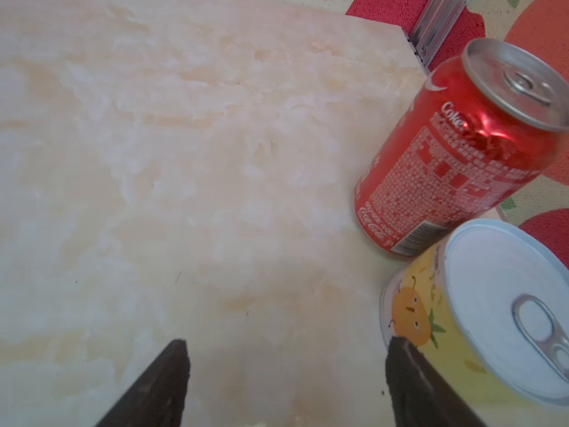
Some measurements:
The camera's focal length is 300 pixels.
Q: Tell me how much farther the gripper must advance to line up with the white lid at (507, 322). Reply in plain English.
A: About 0.032 meters along the axis.
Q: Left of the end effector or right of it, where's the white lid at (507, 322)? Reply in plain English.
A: I'm going with right.
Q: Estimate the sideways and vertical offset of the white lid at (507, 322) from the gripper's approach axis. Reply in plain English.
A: It's 0.097 meters right and 0.022 meters down in the gripper's frame.
